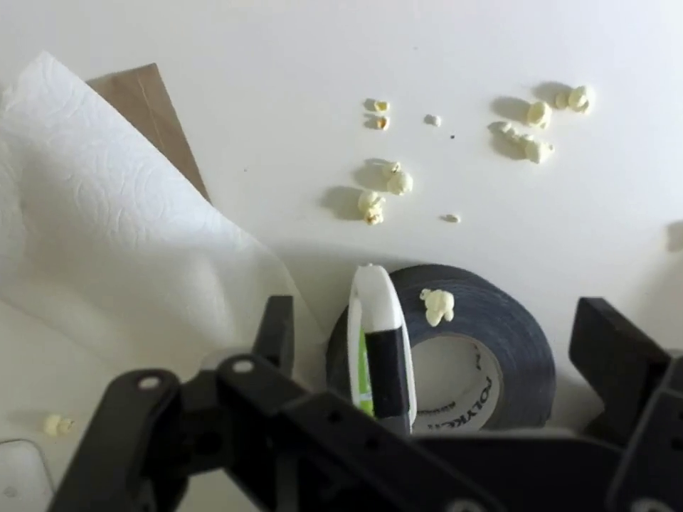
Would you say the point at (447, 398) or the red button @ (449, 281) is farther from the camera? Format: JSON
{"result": null}
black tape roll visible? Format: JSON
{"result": true}
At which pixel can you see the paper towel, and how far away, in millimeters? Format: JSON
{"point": [102, 200], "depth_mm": 313}
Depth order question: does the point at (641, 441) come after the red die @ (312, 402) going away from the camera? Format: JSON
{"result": null}
